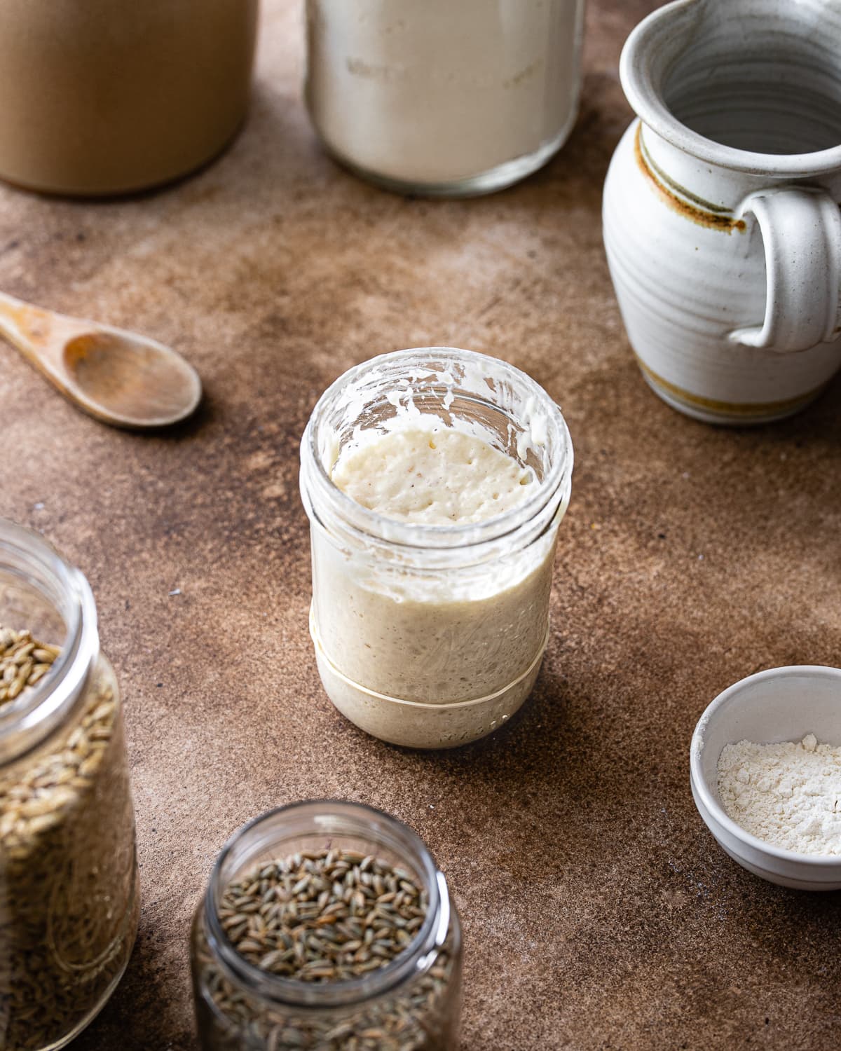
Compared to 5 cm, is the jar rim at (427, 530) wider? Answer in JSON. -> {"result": true}
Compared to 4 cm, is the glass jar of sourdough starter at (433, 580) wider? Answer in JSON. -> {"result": true}
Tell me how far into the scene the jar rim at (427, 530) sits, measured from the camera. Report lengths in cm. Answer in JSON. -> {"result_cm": 54.4}
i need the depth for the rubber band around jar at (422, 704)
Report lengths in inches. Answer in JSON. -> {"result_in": 23.5}
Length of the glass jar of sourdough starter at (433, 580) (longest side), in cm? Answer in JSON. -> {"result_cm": 12.2}
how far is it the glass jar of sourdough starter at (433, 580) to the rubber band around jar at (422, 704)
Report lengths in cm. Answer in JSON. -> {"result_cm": 5.4}
